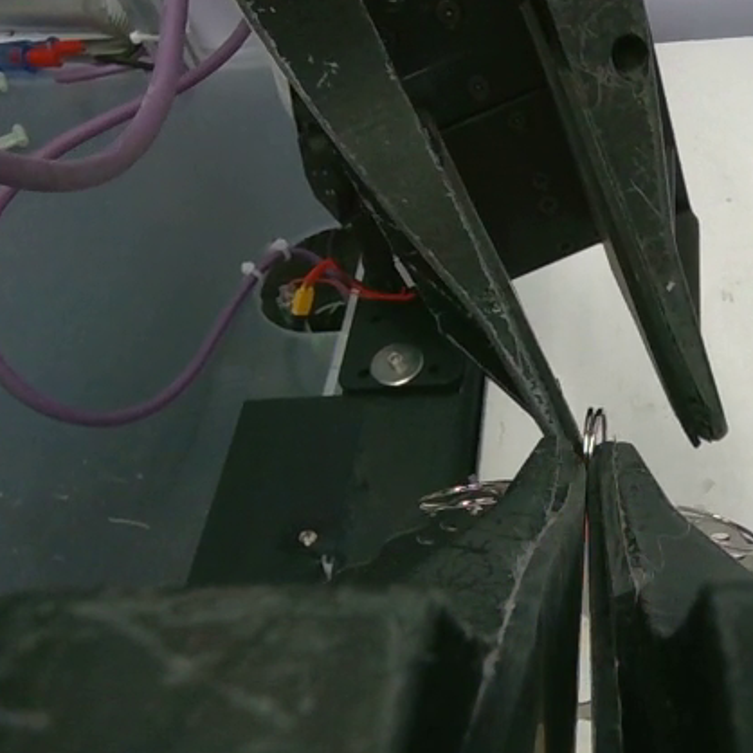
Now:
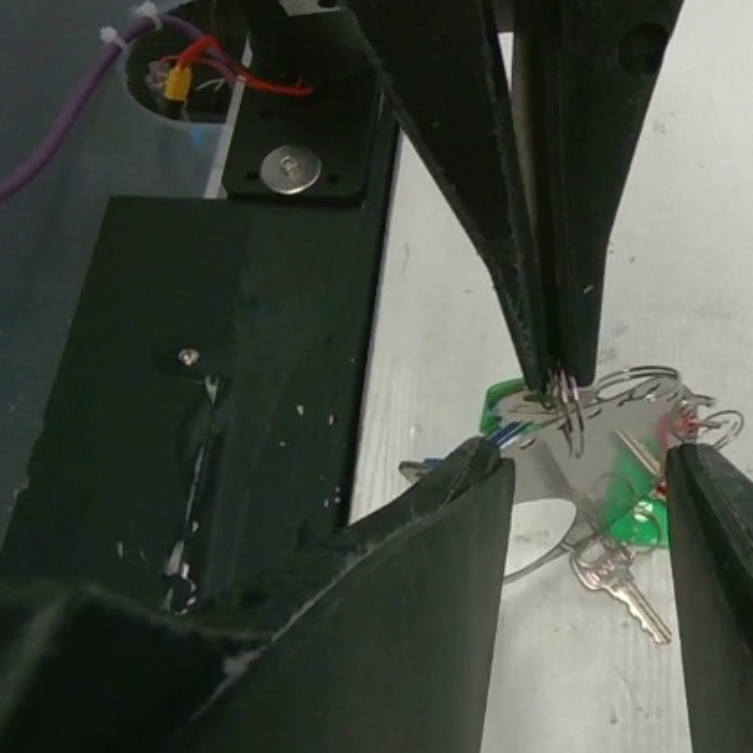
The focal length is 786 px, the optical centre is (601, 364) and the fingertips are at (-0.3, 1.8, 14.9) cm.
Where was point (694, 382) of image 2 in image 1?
out of view
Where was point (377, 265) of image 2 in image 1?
[475, 445]
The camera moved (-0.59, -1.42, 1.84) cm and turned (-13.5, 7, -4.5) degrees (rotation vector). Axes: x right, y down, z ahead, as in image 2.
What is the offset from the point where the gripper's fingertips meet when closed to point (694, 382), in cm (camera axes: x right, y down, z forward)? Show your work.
Match in image 1: out of view, so can't triangulate
Depth by eye: about 36.8 cm
Right of the camera = (x - centre x) * depth / focal length = (694 - 601) * 36.8 / 786 = 4.4 cm
Down from the camera = (y - centre y) * depth / focal length = (382 - 364) * 36.8 / 786 = 0.8 cm
From the fingertips = (right, down, depth) - fingertips = (4.4, 0.8, 36.8) - (-0.3, 1.8, 14.9) = (4.7, -1.0, 21.9) cm
If I closed now, would that point be between the fingertips? no
